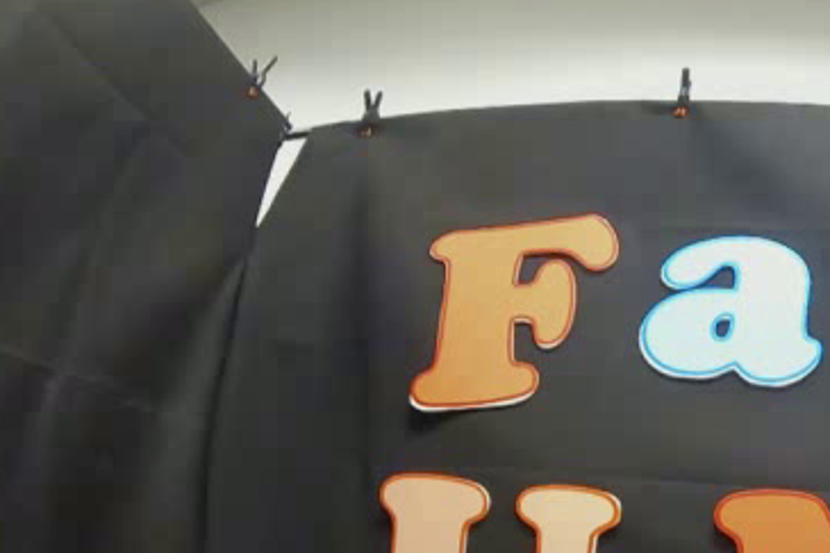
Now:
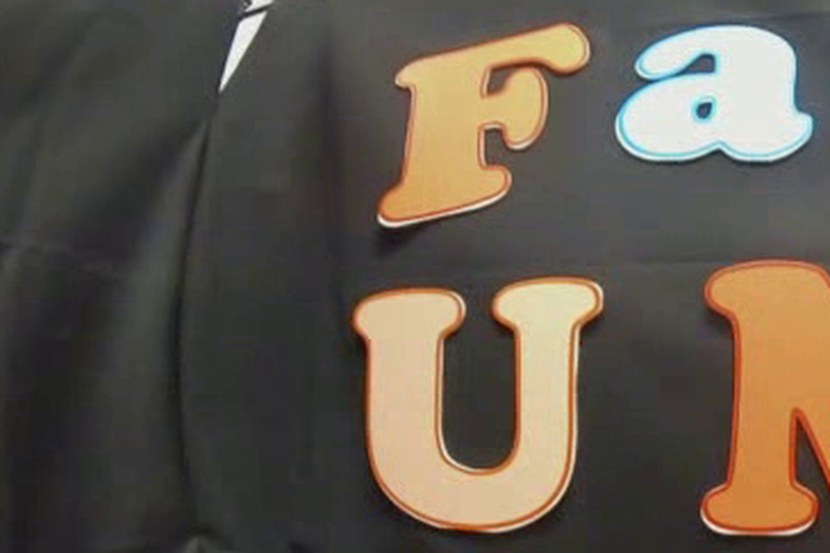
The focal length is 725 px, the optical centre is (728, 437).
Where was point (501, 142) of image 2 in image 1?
[530, 338]
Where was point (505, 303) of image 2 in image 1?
[529, 503]
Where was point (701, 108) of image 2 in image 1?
[720, 325]
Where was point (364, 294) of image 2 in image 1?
[393, 472]
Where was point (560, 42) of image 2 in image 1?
[591, 234]
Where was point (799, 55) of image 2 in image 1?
[813, 276]
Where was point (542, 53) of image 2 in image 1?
[573, 245]
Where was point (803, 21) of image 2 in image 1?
[820, 237]
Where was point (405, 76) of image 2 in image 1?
[441, 248]
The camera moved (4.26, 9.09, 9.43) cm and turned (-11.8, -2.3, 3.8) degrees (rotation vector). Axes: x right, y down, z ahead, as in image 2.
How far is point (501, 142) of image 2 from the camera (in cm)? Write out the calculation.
Same point in image 1: (530, 338)
Lens distortion: too large to triangulate
Estimated depth: about 83.3 cm
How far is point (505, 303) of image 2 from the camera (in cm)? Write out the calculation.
Same point in image 1: (529, 503)
Lens distortion: too large to triangulate
Estimated depth: about 78.2 cm
